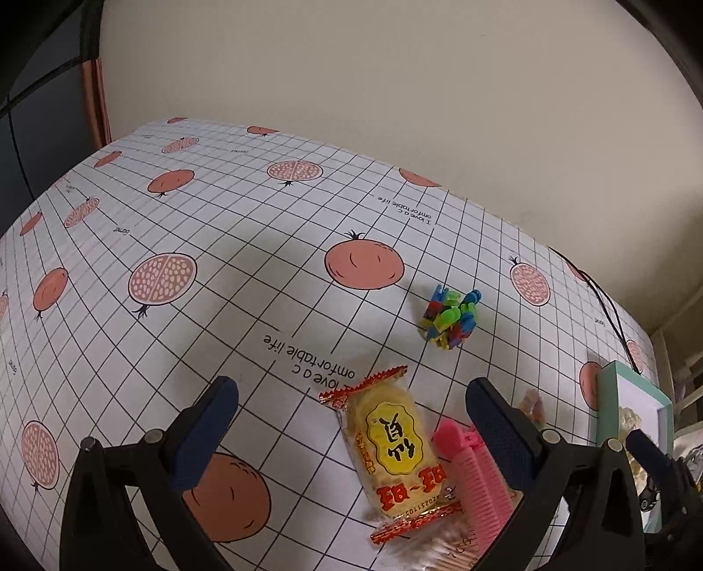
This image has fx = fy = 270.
Range to point 434,414?
(1) 73mm (2) 110mm (3) 249mm (4) 165mm
4

camera to point 432,420 distance pls
(1) 103mm (2) 163mm
2

Find the distance between point 400,437 and the camera.
(1) 205mm (2) 52mm (3) 130mm (4) 83mm
3

From where the camera stands, is point 512,363 or point 346,441 closer?
(1) point 512,363 (2) point 346,441
2

